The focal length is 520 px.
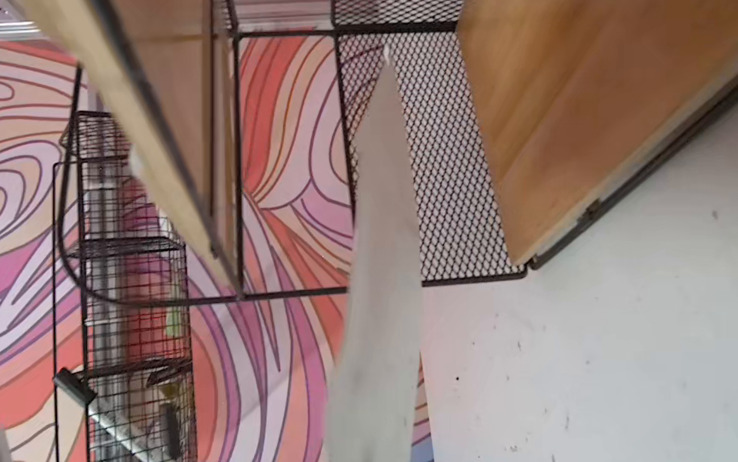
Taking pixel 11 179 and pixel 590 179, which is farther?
pixel 11 179

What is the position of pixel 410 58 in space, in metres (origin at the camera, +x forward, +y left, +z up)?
(0.330, -0.027, 0.104)

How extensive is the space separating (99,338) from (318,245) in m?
0.28

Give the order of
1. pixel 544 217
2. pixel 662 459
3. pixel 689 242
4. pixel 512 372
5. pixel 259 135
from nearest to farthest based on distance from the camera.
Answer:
pixel 689 242
pixel 662 459
pixel 544 217
pixel 512 372
pixel 259 135

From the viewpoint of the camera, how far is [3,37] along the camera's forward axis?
684 millimetres

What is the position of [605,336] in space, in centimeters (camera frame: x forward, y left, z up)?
(22.6, -10.3, -4.3)

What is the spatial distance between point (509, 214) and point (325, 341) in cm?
44.1

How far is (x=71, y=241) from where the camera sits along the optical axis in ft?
2.12

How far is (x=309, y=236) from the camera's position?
693 millimetres

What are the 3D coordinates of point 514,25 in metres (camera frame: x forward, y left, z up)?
(0.248, -0.071, 0.093)

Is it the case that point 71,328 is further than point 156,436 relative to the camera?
Yes

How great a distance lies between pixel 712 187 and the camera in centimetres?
15.9

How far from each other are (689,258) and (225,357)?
589mm

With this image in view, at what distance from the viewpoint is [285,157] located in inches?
27.87

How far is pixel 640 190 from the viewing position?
0.19 meters

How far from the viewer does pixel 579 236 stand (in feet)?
0.78

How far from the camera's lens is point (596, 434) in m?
0.24

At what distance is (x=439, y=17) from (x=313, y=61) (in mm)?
438

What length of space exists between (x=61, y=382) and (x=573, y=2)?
0.49 m

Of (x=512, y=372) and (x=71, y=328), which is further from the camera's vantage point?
(x=71, y=328)

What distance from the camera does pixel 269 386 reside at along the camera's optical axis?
0.66 meters

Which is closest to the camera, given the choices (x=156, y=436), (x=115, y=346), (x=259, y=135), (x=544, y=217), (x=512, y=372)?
(x=544, y=217)

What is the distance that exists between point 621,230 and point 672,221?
0.095 ft
